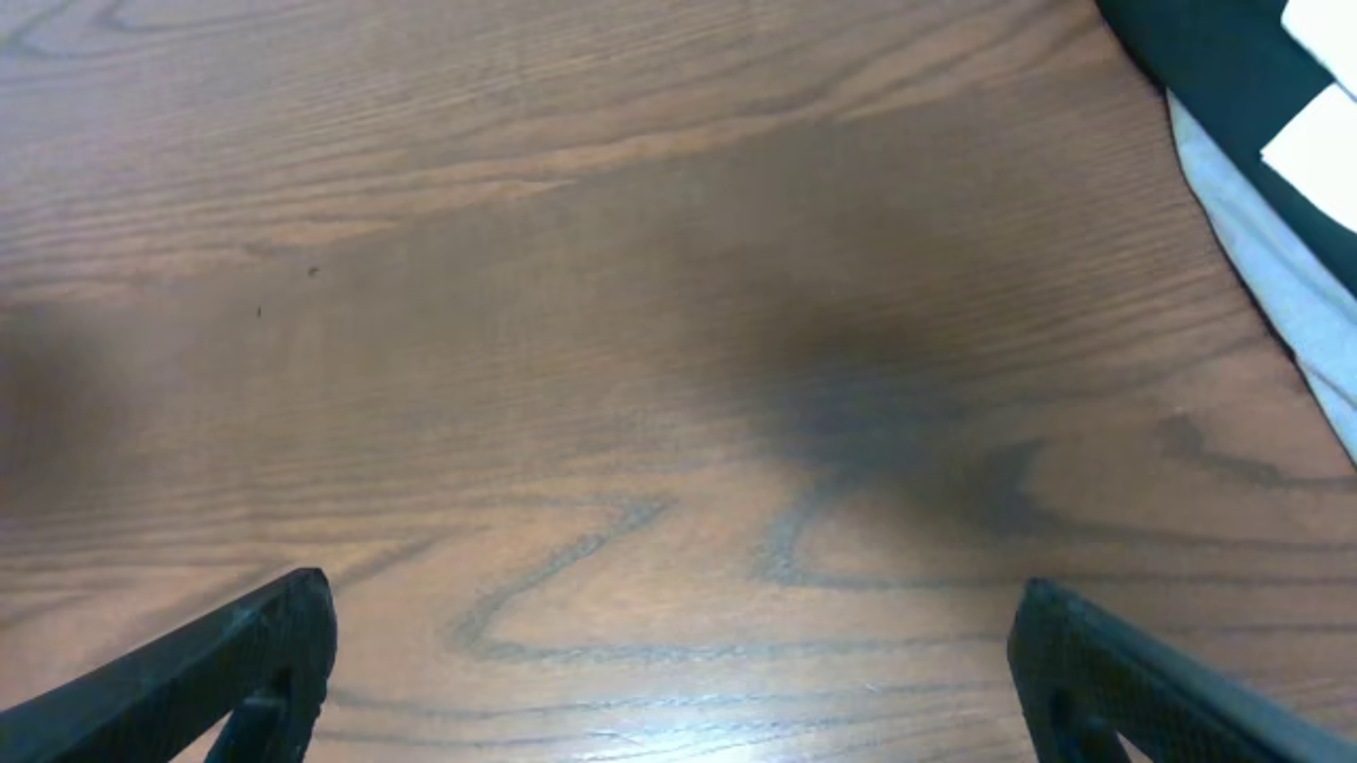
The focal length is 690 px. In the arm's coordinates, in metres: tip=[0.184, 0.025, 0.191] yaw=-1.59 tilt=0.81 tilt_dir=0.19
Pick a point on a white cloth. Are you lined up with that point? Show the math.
White cloth: pixel (1307, 304)
Where the gripper would land, going straight down: (780, 633)
Gap right in the picture ~ 0.211 m
Gap up in the picture ~ 0.121 m
Picture right, in the arm's axes = (cos(yaw), sin(yaw)) = (cos(-1.59), sin(-1.59)) = (-0.019, -1.000)
Picture up, in the arm's axes = (-sin(yaw), cos(yaw)) = (1.000, -0.019)
Move = gap right * picture right + gap up * picture up = 0.211 * (-0.019, -1.000) + 0.121 * (1.000, -0.019) = (0.117, -0.213) m
Target = tip + move = (0.184, 0.025) + (0.117, -0.213) = (0.301, -0.188) m
Length of the move = sqrt(0.117**2 + (-0.213)**2) = 0.243 m
Lined up (within 0.02 m)? 0.243 >= 0.02, so no
